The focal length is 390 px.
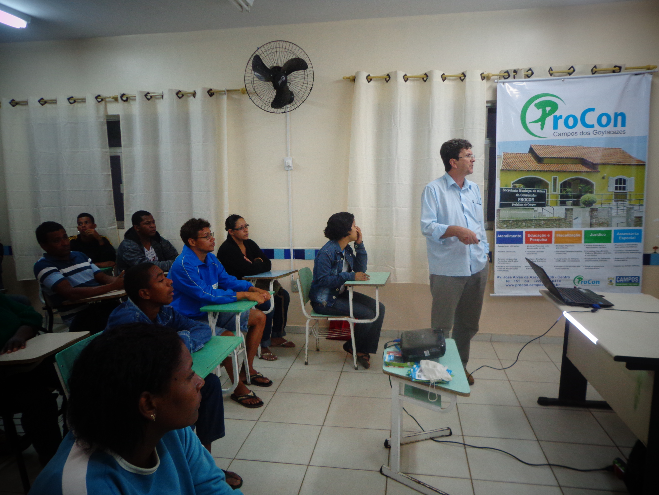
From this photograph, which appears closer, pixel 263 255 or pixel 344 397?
pixel 344 397

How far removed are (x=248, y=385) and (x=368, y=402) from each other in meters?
0.86

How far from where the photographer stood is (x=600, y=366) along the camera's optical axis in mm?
1950

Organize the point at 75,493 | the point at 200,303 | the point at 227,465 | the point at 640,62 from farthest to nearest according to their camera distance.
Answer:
the point at 640,62
the point at 200,303
the point at 227,465
the point at 75,493

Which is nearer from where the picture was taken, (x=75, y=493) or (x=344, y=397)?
(x=75, y=493)

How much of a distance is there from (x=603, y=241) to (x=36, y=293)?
5.50 metres

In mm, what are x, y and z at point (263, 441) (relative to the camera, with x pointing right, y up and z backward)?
(-355, -1038, -2082)

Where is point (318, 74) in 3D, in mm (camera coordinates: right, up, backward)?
(-101, 1577, -3543)

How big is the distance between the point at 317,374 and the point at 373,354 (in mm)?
593

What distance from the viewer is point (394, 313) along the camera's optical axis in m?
3.68

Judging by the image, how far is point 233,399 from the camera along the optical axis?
2521mm

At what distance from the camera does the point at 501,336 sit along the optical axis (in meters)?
3.51

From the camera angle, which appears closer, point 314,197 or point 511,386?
point 511,386

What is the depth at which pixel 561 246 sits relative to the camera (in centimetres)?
327

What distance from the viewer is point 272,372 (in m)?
2.97

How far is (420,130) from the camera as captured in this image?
337cm

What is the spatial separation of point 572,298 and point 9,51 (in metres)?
5.39

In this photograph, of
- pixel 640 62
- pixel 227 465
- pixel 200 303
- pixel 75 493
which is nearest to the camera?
pixel 75 493

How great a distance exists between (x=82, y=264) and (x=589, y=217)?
13.0 feet

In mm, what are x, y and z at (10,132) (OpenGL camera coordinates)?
(-3181, 1150, -3879)

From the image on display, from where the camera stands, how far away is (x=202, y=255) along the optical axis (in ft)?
8.40

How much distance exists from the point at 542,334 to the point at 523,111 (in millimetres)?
1940

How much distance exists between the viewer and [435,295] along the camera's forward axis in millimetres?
2619
